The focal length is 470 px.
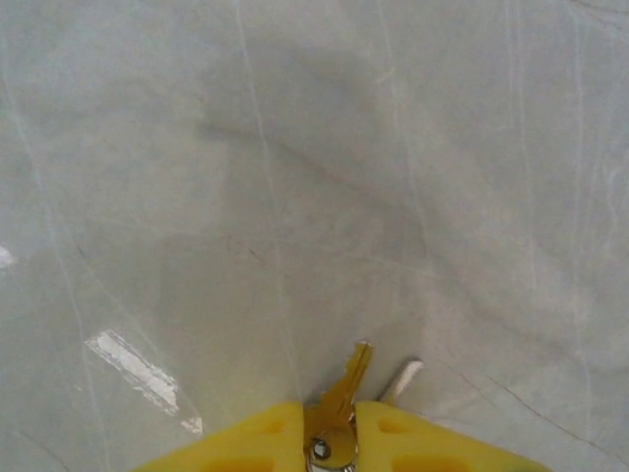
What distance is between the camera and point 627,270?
0.089 meters

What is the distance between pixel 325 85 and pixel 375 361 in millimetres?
52

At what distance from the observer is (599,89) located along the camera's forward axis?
0.080 m

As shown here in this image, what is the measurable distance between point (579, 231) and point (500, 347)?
0.088 feet

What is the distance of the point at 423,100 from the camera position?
0.079m

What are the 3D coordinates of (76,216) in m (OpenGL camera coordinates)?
(-0.040, 0.003, -0.081)

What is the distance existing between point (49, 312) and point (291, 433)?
48 mm

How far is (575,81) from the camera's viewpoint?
0.080 m

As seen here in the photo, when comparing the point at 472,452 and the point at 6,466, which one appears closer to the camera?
the point at 472,452

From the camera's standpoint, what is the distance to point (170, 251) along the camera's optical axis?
8.3cm

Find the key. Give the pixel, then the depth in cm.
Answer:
(353,378), 9.0 cm

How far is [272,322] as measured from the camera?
8.7 centimetres

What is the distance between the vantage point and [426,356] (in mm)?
91

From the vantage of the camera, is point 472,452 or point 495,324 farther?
point 495,324

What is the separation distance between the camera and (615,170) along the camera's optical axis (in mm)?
84

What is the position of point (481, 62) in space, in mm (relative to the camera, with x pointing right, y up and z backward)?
(28, 29, -78)

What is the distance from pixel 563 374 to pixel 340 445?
0.157 ft
